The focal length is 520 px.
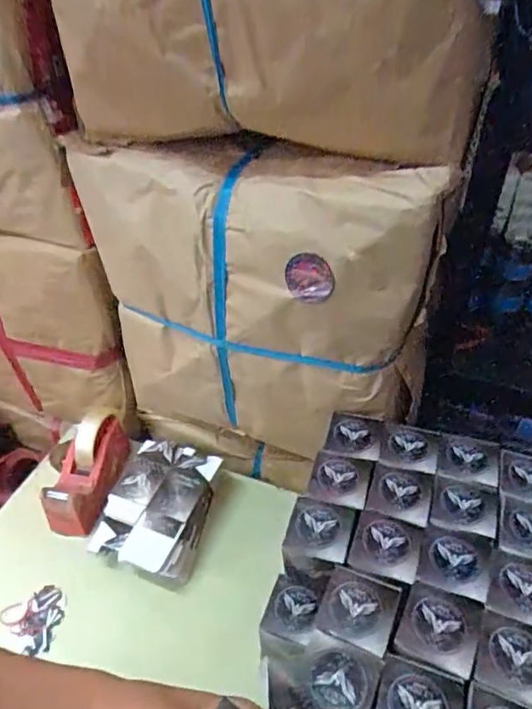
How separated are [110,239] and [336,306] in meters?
0.287

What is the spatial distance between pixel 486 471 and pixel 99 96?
1.949ft

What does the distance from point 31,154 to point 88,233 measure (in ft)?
0.347

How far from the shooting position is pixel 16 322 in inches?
29.45

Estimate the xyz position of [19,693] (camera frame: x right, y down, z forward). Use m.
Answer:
(-0.140, 0.192, 0.294)

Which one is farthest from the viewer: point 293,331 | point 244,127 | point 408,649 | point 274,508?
point 274,508

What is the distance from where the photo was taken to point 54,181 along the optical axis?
1.937ft

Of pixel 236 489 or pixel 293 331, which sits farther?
pixel 236 489

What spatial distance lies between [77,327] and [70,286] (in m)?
0.063

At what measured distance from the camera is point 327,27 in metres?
0.371

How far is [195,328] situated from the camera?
0.610 meters

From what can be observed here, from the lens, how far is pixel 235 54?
1.343 feet

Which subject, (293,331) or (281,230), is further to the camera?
(293,331)

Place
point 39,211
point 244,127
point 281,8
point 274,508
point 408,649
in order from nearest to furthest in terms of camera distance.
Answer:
point 281,8 → point 408,649 → point 244,127 → point 39,211 → point 274,508

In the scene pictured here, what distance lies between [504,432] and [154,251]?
537mm

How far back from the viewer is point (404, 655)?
0.409 m

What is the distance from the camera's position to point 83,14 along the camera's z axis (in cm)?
42.1

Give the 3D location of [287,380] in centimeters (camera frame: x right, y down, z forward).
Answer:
(2.5, 3.0, 59.2)

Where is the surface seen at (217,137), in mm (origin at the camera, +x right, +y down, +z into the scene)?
(-46, -208, 500)

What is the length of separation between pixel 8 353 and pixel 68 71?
17.06 inches

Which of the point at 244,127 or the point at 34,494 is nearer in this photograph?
the point at 244,127

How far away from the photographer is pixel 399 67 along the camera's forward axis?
0.381 meters

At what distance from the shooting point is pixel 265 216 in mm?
484
